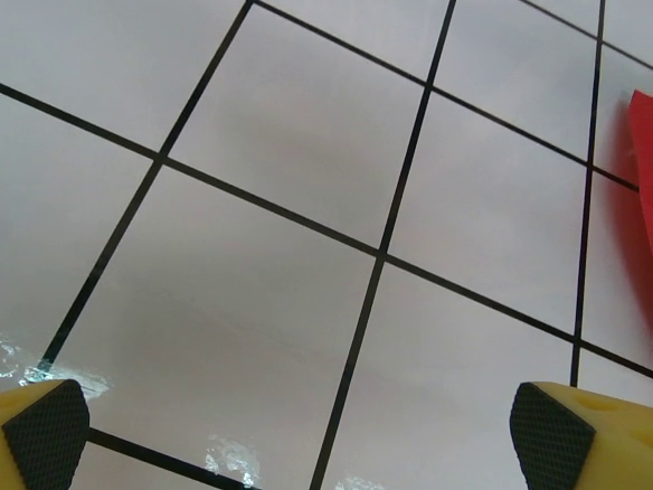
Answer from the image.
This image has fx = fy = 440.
[request] How far does the red paper @ 645,194 sit to either side of the jaws in cm?
[reply] right: 18.3
[request] How far to go forward till I'm level with the red paper @ 645,194 in cm? Leave out the unit.
[reply] 15.0
